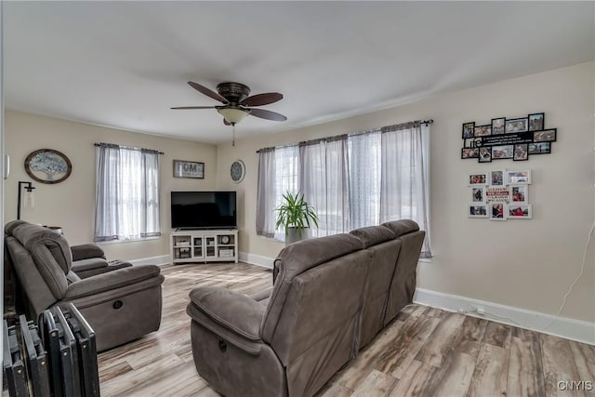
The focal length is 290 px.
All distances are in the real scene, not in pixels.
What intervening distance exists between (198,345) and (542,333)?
307 cm

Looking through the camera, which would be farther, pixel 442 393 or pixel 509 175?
pixel 509 175

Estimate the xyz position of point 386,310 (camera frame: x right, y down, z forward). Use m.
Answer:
(0.83, 1.04, 2.67)

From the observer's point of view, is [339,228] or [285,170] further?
[285,170]

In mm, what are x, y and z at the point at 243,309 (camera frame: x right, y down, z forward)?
(-320, 651, 1688)

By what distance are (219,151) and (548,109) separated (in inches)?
212

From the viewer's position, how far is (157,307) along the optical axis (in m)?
2.62

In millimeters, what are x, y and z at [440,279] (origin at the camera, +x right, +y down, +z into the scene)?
(1651, 936, 3318)

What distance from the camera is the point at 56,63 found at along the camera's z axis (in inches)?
97.8

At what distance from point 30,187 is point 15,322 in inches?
76.7

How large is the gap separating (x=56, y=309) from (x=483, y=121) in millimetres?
3833

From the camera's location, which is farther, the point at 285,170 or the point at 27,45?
the point at 285,170

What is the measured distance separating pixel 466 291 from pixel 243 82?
3256 millimetres

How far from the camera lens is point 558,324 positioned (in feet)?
8.68

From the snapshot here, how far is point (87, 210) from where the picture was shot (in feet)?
14.7

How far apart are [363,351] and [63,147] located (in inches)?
192

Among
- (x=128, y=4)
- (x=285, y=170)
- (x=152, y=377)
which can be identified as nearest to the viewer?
(x=128, y=4)

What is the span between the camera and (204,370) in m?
1.92

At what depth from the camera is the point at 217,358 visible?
1.80 metres

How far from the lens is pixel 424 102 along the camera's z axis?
343cm

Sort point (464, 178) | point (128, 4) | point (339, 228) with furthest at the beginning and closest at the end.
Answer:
1. point (339, 228)
2. point (464, 178)
3. point (128, 4)

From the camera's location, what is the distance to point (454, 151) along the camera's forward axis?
3213mm

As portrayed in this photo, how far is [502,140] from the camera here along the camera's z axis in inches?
114
